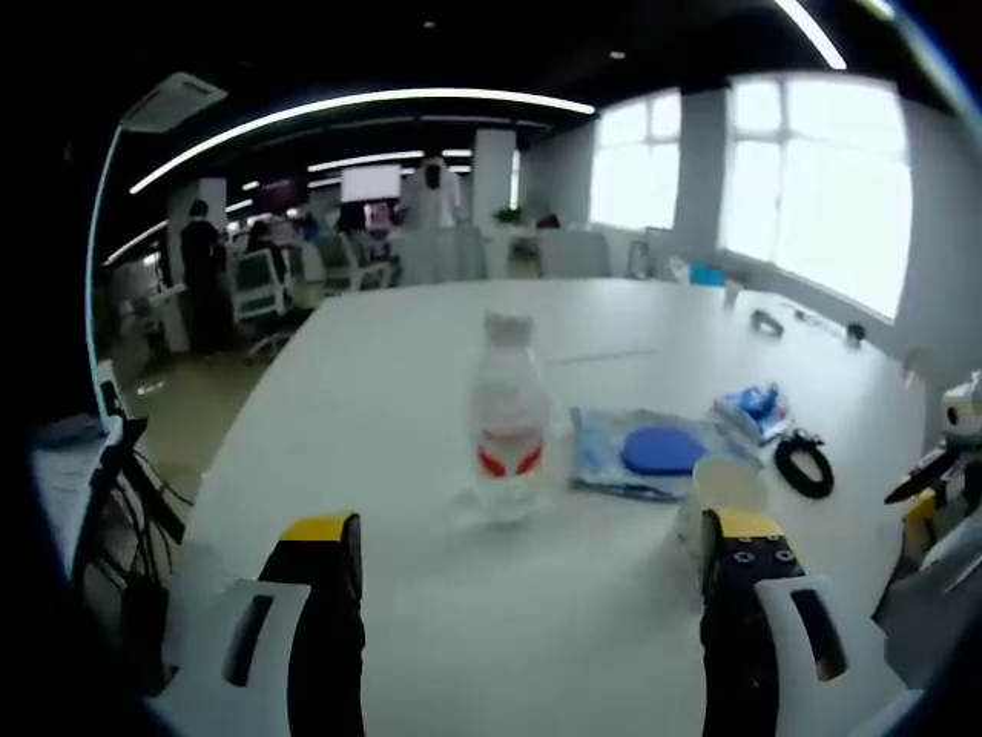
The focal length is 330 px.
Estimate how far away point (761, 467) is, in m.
0.284
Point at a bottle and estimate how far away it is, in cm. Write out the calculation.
Position in the image: (510, 399)
Opposite edges: (473, 416), (547, 416)
Span in pixels = 547 - 473 = 74 px
True span ≈ 4.8 cm
Depth = focal length × true span / span in pixels = 330 × 4.8 / 74 = 21.4 cm
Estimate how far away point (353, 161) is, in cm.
415.1
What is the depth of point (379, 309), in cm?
75.5
